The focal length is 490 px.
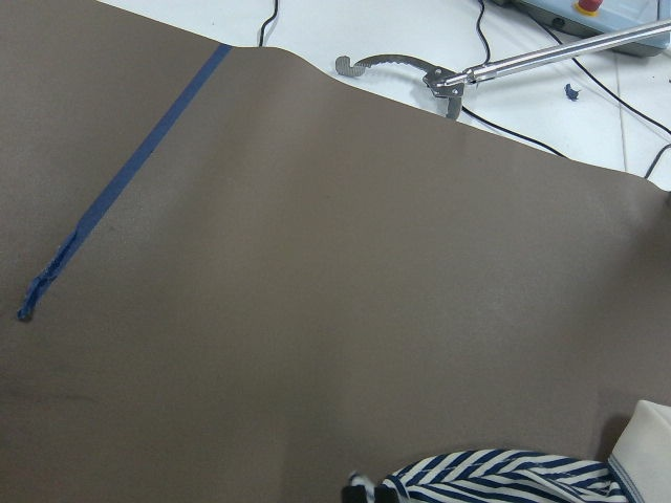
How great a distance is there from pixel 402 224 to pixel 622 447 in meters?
0.173

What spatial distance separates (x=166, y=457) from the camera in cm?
22.0

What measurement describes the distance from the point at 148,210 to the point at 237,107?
0.108 meters

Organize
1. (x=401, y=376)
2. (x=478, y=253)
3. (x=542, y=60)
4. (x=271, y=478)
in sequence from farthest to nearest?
(x=542, y=60), (x=478, y=253), (x=401, y=376), (x=271, y=478)

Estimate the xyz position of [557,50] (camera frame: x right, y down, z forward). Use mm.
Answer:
(265, -245, 584)

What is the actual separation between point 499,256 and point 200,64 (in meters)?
0.261

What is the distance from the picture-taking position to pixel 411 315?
282 mm

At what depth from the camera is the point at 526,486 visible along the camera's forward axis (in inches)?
9.22

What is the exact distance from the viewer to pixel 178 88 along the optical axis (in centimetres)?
35.3

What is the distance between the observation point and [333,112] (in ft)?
1.201

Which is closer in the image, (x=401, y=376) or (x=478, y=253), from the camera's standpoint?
(x=401, y=376)

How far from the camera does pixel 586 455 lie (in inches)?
10.01

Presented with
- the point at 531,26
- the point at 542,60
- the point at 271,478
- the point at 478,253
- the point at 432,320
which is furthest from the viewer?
the point at 531,26

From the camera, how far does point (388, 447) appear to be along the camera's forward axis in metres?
0.237

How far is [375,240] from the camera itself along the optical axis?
0.307 metres

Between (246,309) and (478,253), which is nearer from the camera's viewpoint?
(246,309)

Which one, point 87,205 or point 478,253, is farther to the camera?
point 478,253

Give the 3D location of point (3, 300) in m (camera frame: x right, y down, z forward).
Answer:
(-0.169, 0.023, 0.247)

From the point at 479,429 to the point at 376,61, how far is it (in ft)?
1.424

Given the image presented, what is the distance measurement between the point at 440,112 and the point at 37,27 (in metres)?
0.390

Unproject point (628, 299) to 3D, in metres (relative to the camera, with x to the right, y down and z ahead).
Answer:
(0.189, 0.029, 0.315)

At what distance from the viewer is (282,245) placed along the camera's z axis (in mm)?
294

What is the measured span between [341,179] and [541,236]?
5.58 inches
